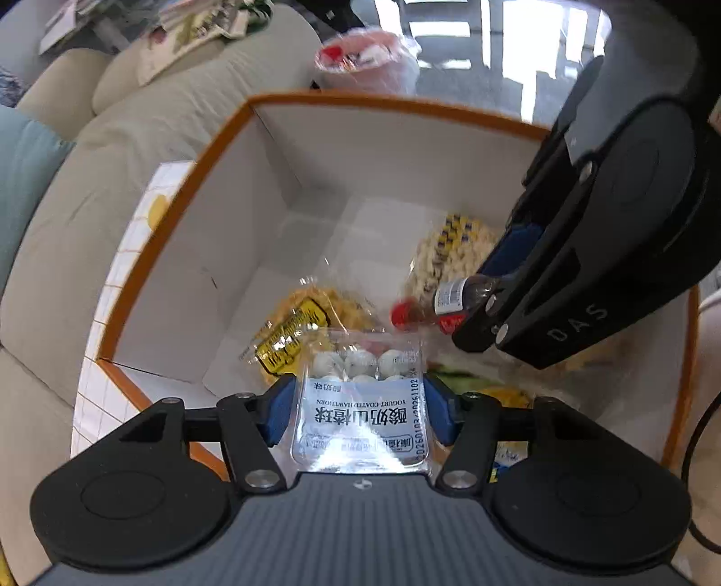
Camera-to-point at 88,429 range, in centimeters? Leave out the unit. 27.3
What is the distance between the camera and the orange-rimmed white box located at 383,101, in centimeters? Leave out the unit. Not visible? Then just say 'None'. 16.7
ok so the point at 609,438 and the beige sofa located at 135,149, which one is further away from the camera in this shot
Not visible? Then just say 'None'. beige sofa located at 135,149
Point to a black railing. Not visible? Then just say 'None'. None
